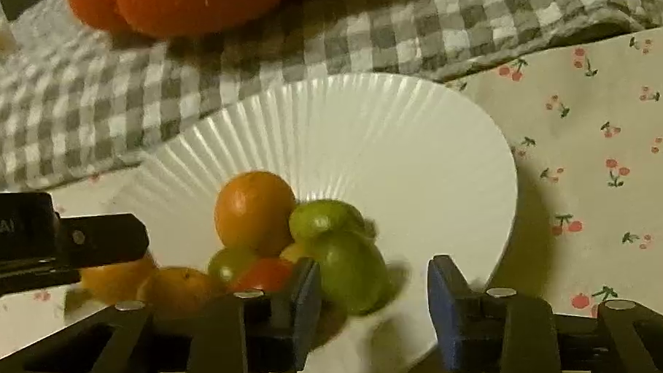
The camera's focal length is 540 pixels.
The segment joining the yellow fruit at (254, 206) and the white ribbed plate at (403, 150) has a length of 76 mm.
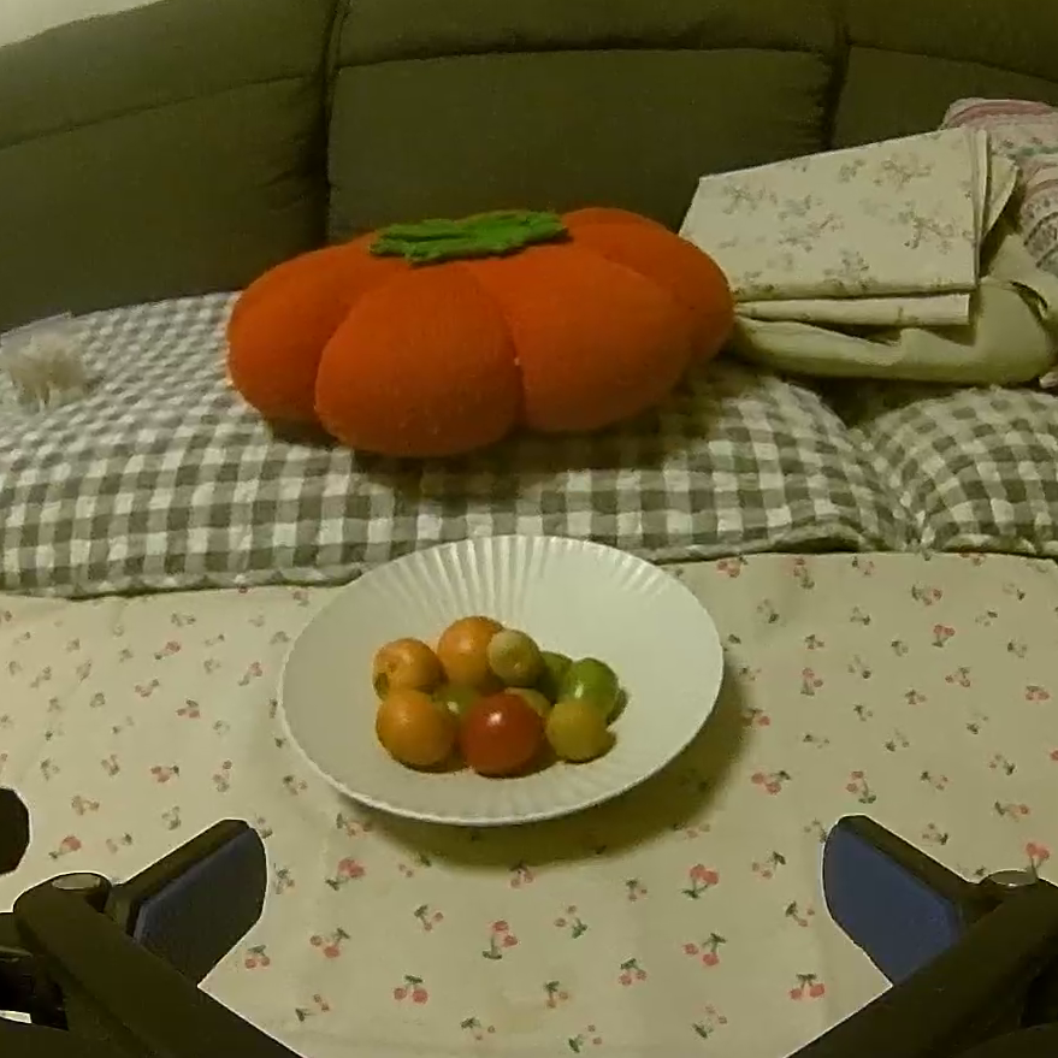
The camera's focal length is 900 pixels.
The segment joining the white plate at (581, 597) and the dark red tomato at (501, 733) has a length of 120 mm.
